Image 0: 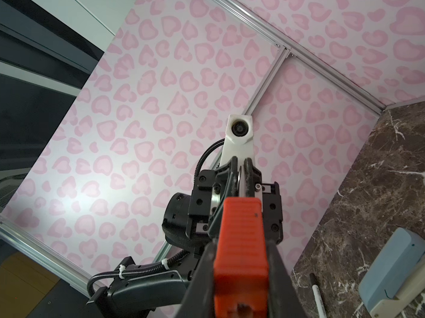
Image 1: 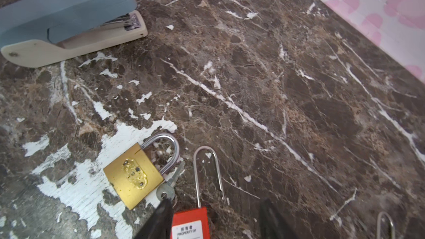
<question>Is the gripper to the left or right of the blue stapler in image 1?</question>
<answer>right</answer>
